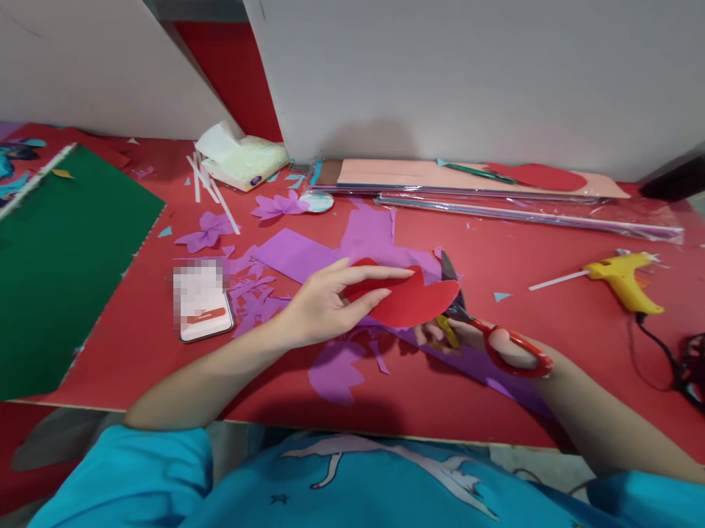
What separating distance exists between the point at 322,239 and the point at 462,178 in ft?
0.947

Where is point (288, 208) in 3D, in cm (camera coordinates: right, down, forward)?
(-12.0, -13.8, 43.3)

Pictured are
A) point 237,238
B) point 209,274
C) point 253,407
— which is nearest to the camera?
point 253,407

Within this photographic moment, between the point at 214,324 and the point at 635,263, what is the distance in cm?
63.9

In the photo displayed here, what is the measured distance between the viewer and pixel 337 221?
42.2 centimetres

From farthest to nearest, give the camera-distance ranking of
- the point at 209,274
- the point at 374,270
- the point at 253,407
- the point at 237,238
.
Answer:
1. the point at 237,238
2. the point at 209,274
3. the point at 253,407
4. the point at 374,270

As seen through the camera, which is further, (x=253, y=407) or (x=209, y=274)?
(x=209, y=274)

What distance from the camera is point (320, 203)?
1.453 feet

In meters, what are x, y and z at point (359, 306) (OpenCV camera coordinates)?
(0.005, 0.044, 0.181)

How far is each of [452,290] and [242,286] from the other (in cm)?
30.6

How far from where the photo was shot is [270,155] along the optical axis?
45.0 centimetres

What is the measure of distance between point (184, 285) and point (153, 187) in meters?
0.312

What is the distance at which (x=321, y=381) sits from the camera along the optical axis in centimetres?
29.2

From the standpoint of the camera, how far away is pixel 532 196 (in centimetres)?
40.5

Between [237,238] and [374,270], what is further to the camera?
[237,238]

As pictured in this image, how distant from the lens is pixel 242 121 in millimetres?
469

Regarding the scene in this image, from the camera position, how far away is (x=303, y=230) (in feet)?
1.353

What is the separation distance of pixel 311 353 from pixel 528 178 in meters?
0.523

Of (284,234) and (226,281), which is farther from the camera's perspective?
(284,234)

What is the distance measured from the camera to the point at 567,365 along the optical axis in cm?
23.0

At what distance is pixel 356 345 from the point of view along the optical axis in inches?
12.36

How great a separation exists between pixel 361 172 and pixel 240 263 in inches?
12.09

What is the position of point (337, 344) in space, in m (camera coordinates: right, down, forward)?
(-0.021, 0.144, 0.315)
